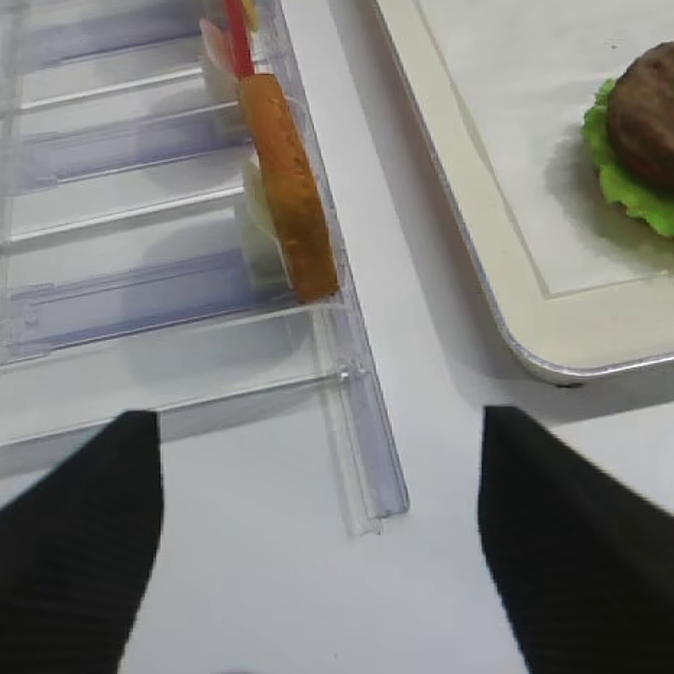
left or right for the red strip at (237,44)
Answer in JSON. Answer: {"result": "left"}
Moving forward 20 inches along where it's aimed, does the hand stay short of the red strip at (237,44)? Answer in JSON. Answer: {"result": false}
